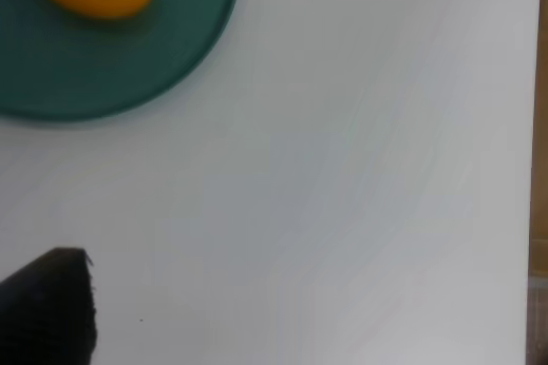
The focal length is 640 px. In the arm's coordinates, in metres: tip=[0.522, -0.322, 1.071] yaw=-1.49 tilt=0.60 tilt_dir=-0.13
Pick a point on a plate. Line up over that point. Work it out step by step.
Plate: pixel (71, 68)
Where the gripper would land: (258, 268)
Error right in the picture ≈ -0.124 m
Error up in the picture ≈ 0.129 m
Picture right, in the arm's axes = (cos(yaw), sin(yaw)) = (cos(-1.49), sin(-1.49)) = (0.081, -0.997)
Picture up, in the arm's axes = (-sin(yaw), cos(yaw)) = (0.997, 0.081)
Move = error right × picture right + error up × picture up = -0.124 × (0.081, -0.997) + 0.129 × (0.997, 0.081) = (0.119, 0.134) m
Goal = tip + move = (0.522, -0.322) + (0.119, 0.134) = (0.641, -0.188) m
Length of the move = √(0.119² + 0.134²) = 0.179 m
Lined up already (within 0.02 m)? 0.179 ≥ 0.02, so no
